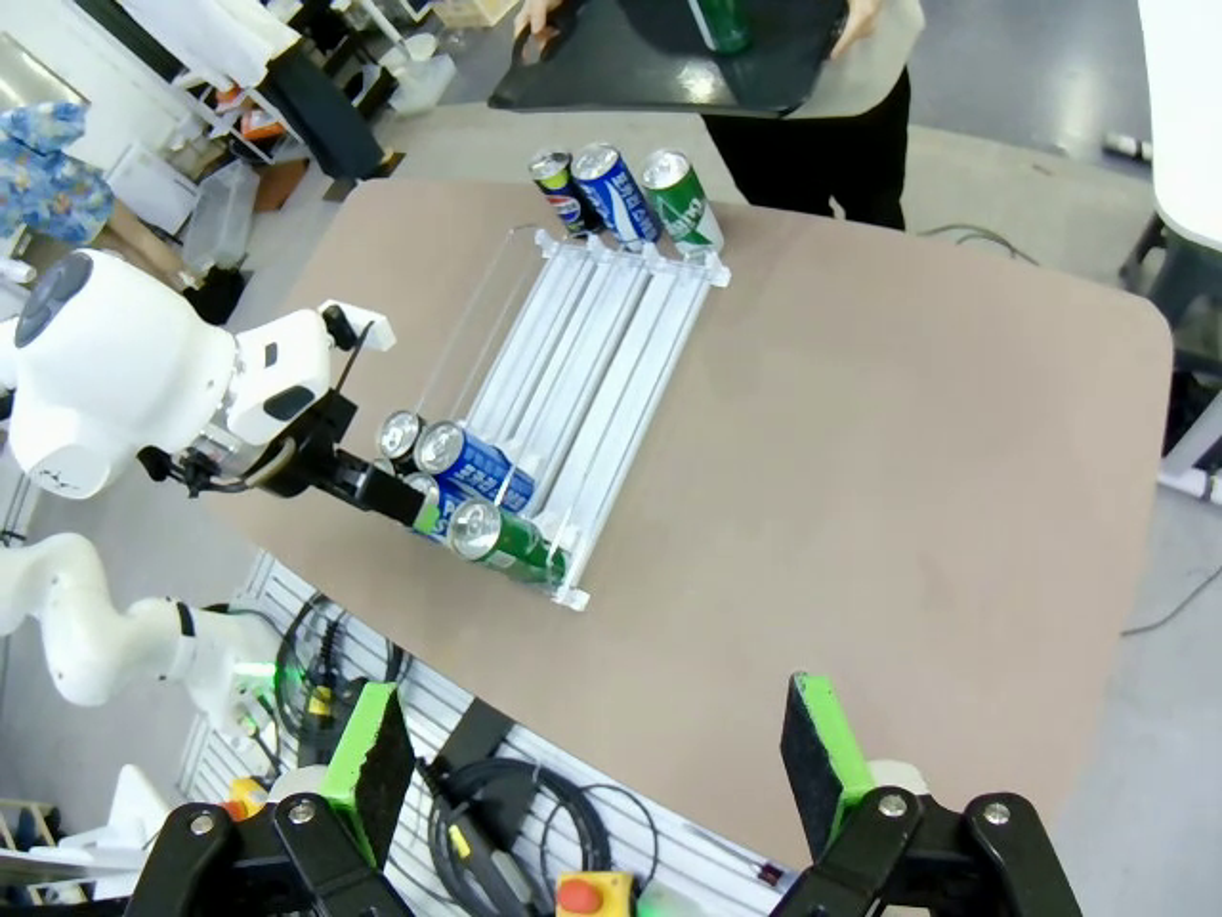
Ignore everything else; how wide is the green aluminium can at (489, 535)? -> 4.6 centimetres
The green aluminium can at (489, 535) — depth? -> 54.7 centimetres
How far is the rack at (569, 362) to the green aluminium can at (489, 535)? -> 26.5 centimetres
